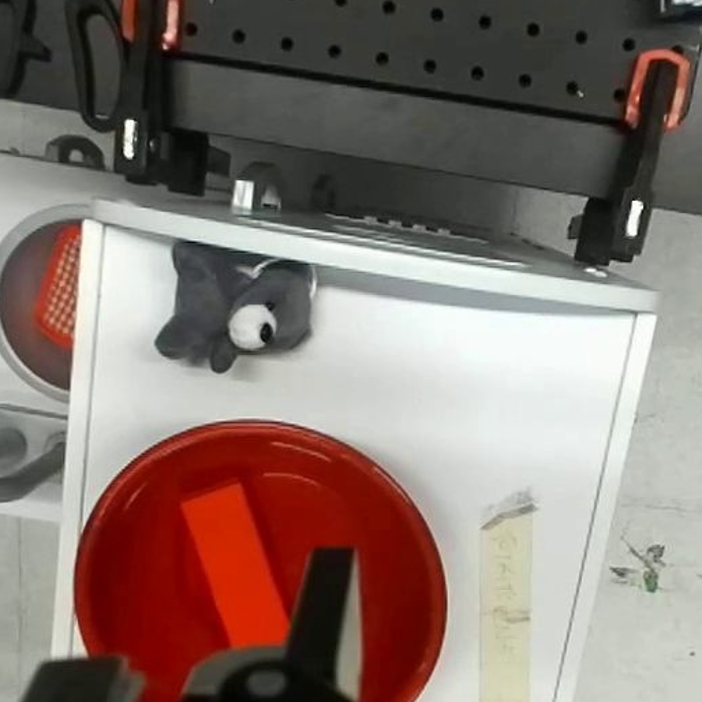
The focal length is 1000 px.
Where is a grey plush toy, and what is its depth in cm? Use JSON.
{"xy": [241, 316], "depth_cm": 40.5}
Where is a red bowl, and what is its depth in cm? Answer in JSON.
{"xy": [325, 500], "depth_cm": 46.0}
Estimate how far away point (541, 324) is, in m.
0.443
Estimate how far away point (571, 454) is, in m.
0.457
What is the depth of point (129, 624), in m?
0.446
